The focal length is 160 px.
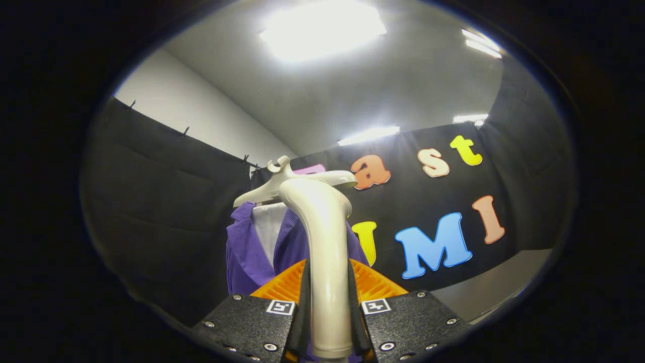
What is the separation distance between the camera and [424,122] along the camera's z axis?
2456 millimetres

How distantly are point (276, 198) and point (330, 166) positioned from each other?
0.729m

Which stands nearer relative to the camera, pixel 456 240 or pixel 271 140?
pixel 456 240

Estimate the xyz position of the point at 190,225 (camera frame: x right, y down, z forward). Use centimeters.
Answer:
(-75.4, 23.5, 65.5)

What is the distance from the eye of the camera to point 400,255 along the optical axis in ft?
2.212

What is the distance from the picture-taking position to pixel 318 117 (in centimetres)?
250.3

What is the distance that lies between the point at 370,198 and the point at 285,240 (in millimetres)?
662

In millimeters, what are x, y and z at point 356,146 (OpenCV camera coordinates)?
(202, -336, 1123)

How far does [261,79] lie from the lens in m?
1.621

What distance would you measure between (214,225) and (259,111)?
2.207 m

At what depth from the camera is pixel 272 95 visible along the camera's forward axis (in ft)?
6.363

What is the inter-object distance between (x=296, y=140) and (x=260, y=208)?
291.3 cm

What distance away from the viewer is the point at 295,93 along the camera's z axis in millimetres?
1963

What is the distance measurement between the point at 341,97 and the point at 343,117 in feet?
1.502

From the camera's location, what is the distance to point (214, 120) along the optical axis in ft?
4.998

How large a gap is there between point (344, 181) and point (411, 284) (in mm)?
673

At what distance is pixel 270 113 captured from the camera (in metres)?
2.308

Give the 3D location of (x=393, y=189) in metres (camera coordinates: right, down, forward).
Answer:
(0.365, 0.012, 0.858)

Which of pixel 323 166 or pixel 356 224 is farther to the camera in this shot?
pixel 323 166

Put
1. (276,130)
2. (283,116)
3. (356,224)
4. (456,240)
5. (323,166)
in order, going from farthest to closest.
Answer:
(276,130)
(283,116)
(323,166)
(356,224)
(456,240)

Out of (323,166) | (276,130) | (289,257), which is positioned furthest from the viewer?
(276,130)

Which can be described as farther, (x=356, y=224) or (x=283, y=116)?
(x=283, y=116)

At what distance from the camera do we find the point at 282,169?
1.476 ft
